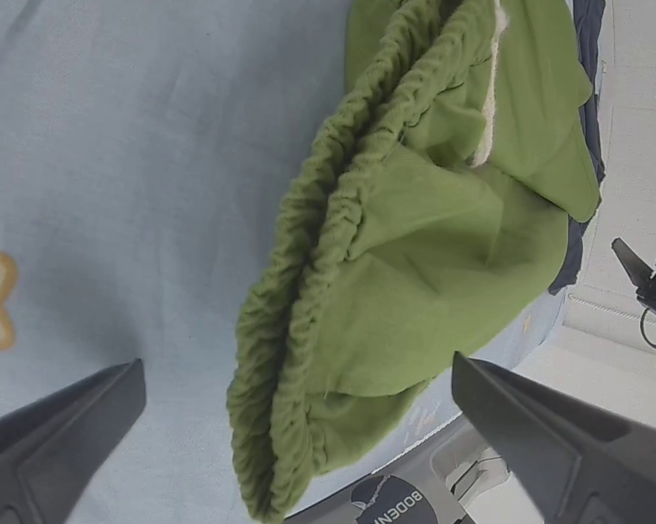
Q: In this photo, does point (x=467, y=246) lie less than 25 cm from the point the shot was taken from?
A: yes
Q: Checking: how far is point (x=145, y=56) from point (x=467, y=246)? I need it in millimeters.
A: Looks like 141 mm.
